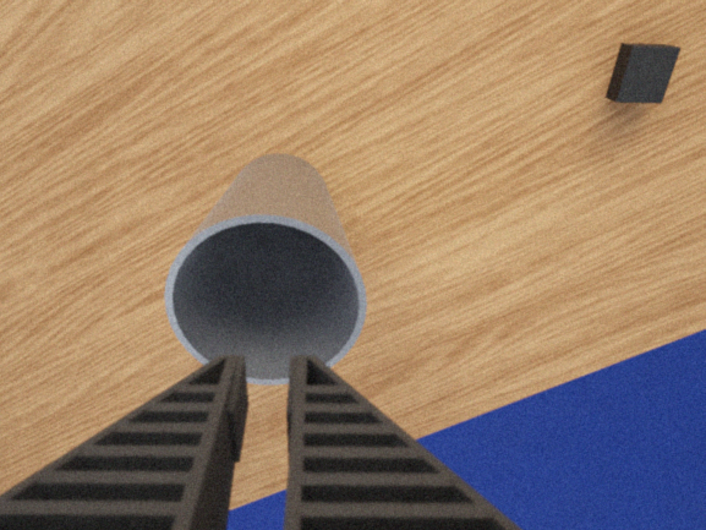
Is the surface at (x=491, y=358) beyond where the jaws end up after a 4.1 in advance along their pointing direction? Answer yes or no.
yes

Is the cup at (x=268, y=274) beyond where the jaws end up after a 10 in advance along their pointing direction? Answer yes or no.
no

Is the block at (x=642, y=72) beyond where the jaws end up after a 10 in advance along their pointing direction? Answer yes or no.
no

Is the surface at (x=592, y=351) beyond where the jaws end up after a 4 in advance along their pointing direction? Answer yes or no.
yes

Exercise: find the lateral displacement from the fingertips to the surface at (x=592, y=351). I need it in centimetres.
Probably 19.5 cm right.

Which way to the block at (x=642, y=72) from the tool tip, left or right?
Should be right.

